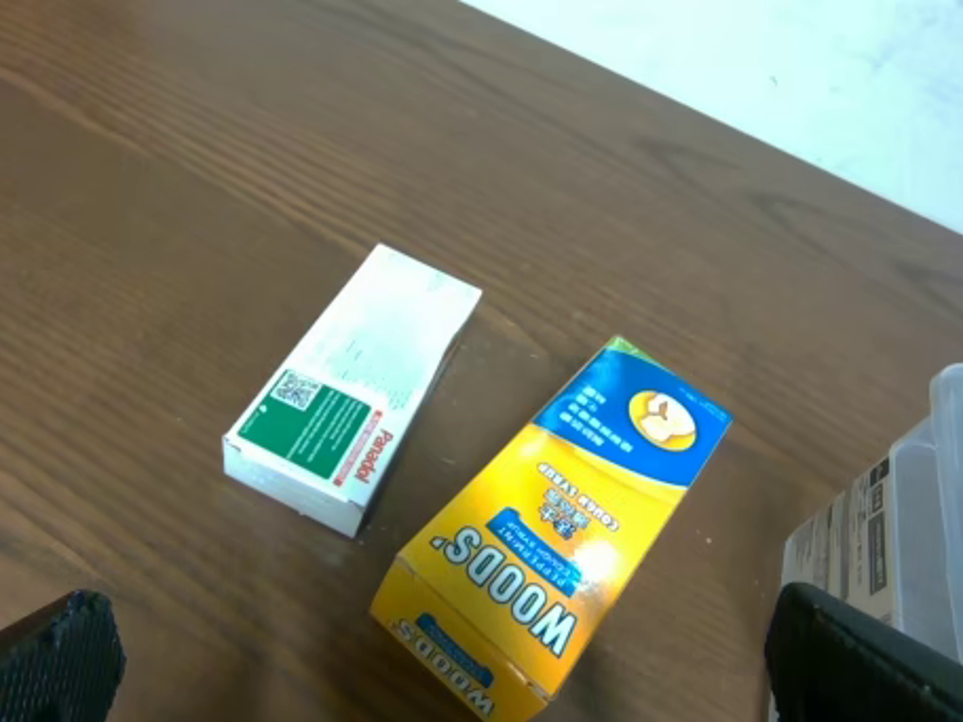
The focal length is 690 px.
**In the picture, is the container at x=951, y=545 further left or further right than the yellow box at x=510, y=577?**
right

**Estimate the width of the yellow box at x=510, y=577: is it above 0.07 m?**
no

